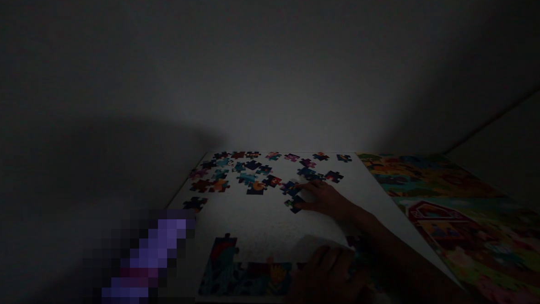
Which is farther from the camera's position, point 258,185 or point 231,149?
point 231,149

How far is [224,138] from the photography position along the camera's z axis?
0.56 meters

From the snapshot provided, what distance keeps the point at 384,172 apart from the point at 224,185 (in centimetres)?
50.7

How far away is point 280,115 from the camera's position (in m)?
0.55

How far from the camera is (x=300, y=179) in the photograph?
43.1cm

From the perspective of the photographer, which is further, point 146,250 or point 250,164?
point 250,164

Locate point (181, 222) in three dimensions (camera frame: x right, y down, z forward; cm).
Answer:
(-19.1, 20.2, 31.1)

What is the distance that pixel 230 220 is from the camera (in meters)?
0.33

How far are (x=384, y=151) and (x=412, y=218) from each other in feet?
1.03

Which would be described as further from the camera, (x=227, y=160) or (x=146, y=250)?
(x=227, y=160)

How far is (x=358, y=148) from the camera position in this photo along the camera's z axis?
546 millimetres

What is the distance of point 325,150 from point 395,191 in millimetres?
263

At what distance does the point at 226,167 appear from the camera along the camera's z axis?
0.48 meters

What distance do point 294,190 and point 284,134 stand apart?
0.942 feet

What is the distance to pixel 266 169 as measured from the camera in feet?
1.55

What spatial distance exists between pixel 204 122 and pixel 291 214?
51.0cm

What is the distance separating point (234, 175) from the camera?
17.84 inches

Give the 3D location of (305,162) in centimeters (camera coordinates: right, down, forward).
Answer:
(12.6, 4.8, 50.1)

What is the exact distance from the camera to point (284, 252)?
266 mm

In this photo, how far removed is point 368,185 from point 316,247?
10.49 inches

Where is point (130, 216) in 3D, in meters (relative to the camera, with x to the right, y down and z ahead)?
(-0.324, 0.198, 0.338)
